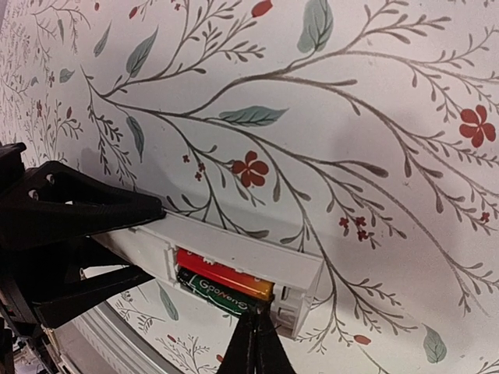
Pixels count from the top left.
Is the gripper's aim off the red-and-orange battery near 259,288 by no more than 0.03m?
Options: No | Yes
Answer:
Yes
